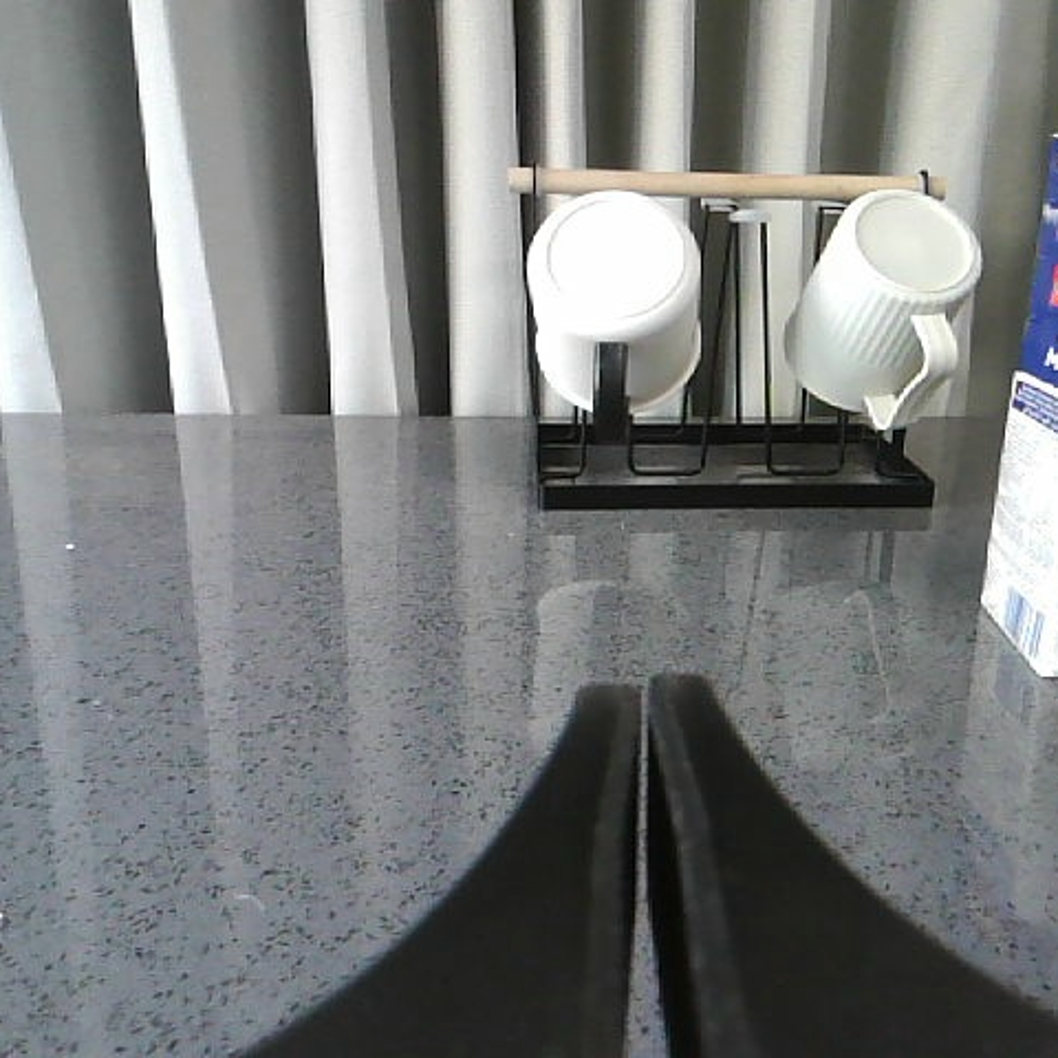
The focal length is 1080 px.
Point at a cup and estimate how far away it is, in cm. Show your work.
Location: (869, 336)
Endpoints: (839, 406), (943, 206)
Span in the image = √((943 − 839)² + (406 − 206)²) = 225 px
Physical span ≈ 11.6 cm
Distance from the camera = focal length × physical span ÷ span in the image = 1080 × 11.6 ÷ 225 = 55.7 cm
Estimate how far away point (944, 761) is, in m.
0.365
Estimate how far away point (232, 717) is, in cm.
37.8
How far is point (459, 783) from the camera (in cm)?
34.5
